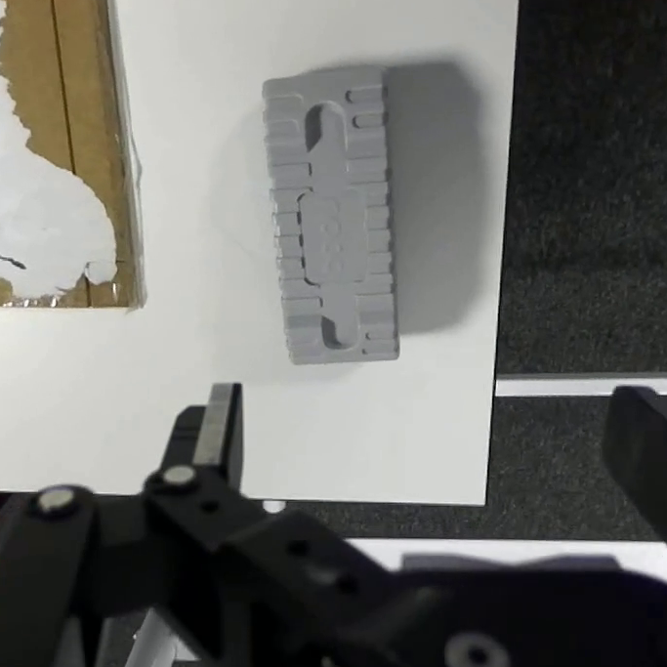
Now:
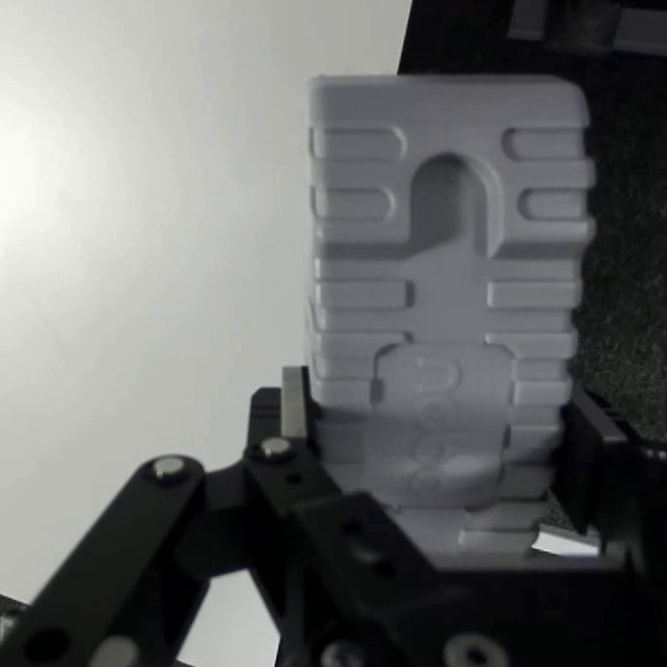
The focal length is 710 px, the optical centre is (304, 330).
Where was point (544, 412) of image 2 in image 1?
moved
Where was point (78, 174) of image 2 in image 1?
[245, 97]
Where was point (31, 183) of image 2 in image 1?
[201, 116]
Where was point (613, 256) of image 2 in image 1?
[573, 123]
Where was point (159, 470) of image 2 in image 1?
on the gripper
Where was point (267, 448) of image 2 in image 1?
on the gripper
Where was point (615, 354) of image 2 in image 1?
[591, 212]
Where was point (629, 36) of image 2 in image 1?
out of view
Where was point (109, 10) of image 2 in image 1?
out of view
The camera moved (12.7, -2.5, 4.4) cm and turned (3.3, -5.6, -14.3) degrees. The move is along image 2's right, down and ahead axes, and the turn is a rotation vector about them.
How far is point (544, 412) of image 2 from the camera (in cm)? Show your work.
Same point in image 1: it moved, so can't triangulate
Estimated depth ≈ 14.3 cm
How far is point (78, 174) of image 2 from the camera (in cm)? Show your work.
Same point in image 1: (245, 97)
Lens distortion: small
Corrected for the turn = (245, 97) rotated by (-3.3, 5.6, 14.3) degrees = (368, 142)
Disparity in x = 368 - 78 = 290 px
Pixels from centre = 368 - 304 = 64 px
Depth = (focal length · move right - pixels from centre · move ahead) / disparity = (710 · 12.7 - 64 · 4.4) / 290 = (9017 - 281.6) / 290 = 8735.4 / 290 = 30.1 cm
